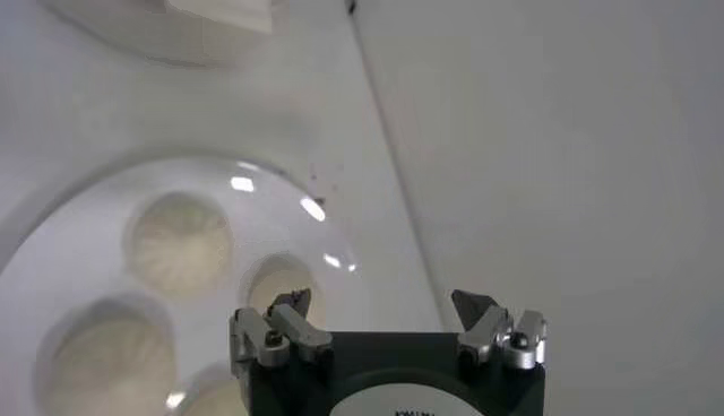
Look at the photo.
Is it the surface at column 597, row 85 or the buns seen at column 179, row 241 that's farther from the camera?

the surface at column 597, row 85

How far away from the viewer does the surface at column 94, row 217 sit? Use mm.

282 mm

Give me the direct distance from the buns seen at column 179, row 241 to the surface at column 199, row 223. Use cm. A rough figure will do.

2 cm

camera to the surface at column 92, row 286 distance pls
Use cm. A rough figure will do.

28 cm

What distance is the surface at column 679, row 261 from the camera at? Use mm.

340 mm

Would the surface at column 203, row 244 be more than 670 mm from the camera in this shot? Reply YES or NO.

NO

